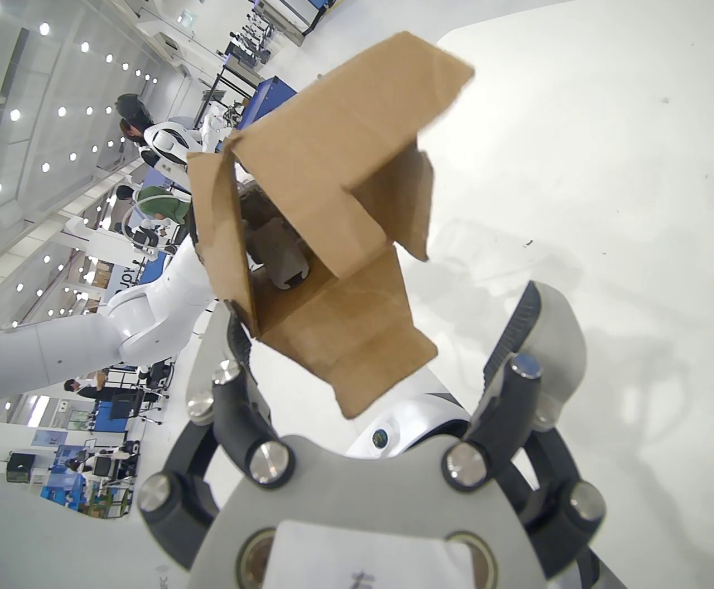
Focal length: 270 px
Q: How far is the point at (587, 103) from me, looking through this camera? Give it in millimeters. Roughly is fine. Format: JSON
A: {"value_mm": 332}
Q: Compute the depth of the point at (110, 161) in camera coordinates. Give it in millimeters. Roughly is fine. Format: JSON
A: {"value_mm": 5313}
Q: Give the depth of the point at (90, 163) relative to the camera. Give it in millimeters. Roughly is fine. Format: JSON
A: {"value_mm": 4961}
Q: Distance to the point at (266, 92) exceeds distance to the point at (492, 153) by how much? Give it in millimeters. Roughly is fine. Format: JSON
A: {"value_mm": 782}
